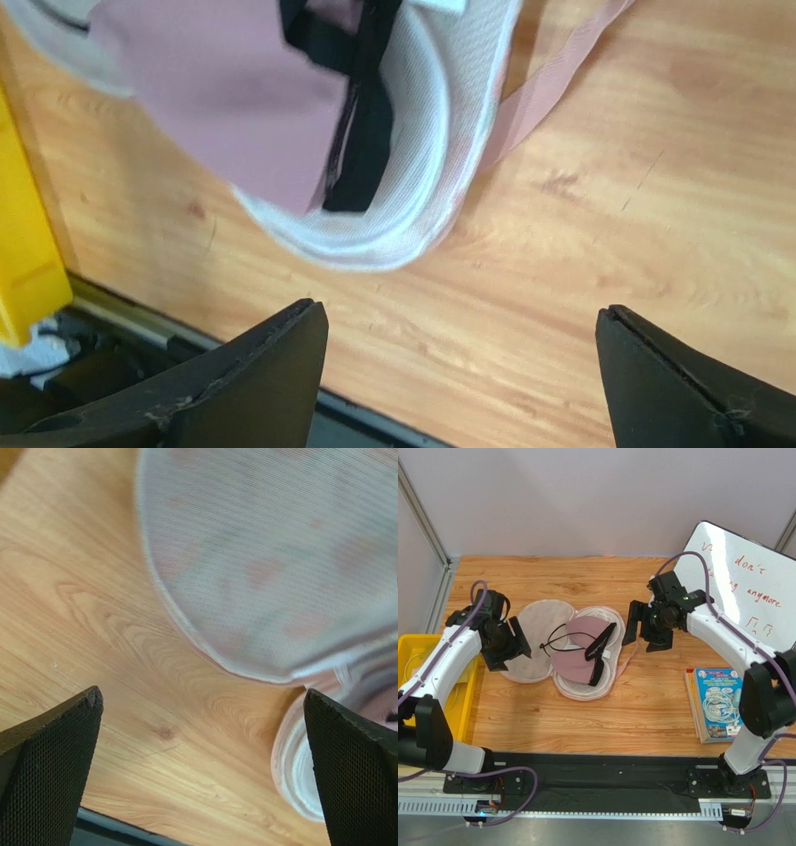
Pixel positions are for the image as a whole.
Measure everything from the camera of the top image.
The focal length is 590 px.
Is the point at column 512, row 318 located more distant from the camera compared to the pink trim strap located at column 583, row 47? Return a boolean.
=> true
How far into the scene is the bra located at column 225, row 68, counting from the camera (millimeters)? Reply in plain English.
=> The image puts the bra located at column 225, row 68 at a depth of 291 mm.
Tell me if the point at column 139, row 31 is beyond 200 mm from the camera. Return a boolean.
=> true
What distance is the point at column 244, row 139 from the camera at (millimeters)? Reply in plain English.
=> The scene depth at the point at column 244, row 139 is 298 mm.
